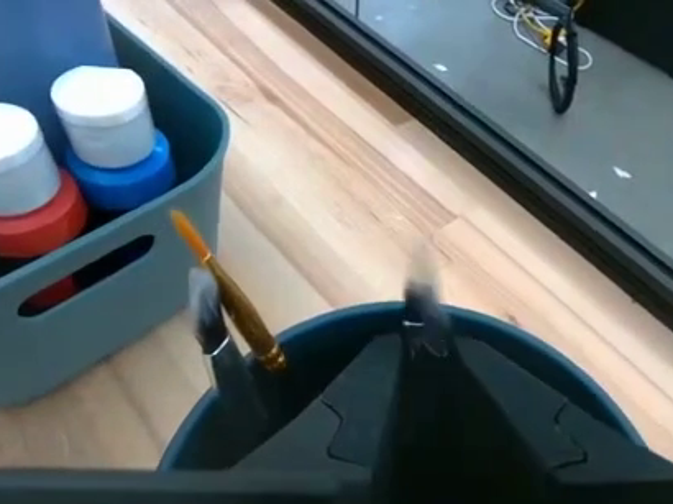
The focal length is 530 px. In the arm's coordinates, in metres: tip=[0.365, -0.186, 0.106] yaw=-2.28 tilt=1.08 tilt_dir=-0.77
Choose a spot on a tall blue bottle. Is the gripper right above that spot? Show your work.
Tall blue bottle: pixel (15, 41)
Going straight down, the gripper lands at: (433, 387)
Gap right in the image ≈ -0.123 m
Gap up in the image ≈ 0.104 m
Image right, in the arm's axes = (cos(yaw), sin(yaw)) = (cos(-2.28), sin(-2.28)) = (-0.651, -0.759)
Image up, in the arm's axes = (-sin(yaw), cos(yaw)) = (0.759, -0.651)
Move = gap right × image right + gap up × image up = -0.123 × (-0.651, -0.759) + 0.104 × (0.759, -0.651) = (0.159, 0.026) m
Goal = tip + move = (0.365, -0.186) + (0.159, 0.026) = (0.524, -0.160) m
Length of the move = √(0.159² + 0.026²) = 0.161 m
Lined up (within 0.02 m)? 0.161 ≥ 0.02, so no
